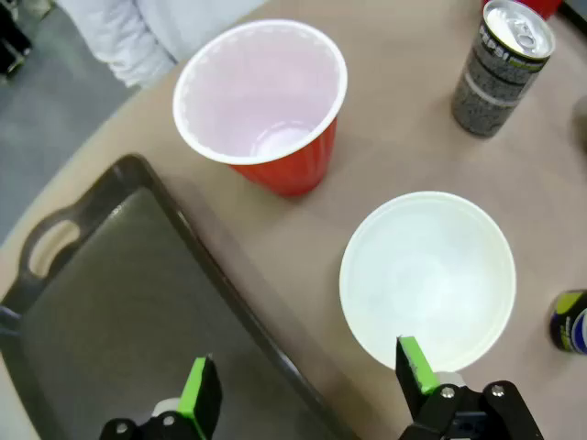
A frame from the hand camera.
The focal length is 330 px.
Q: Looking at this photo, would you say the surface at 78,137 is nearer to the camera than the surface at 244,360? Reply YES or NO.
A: NO
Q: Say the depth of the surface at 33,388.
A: 225 mm
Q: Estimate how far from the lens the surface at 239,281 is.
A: 235 mm
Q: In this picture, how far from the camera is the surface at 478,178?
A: 244 mm
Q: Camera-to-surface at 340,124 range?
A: 261 mm
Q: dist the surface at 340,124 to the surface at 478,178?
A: 125 mm
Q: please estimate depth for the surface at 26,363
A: 230 mm
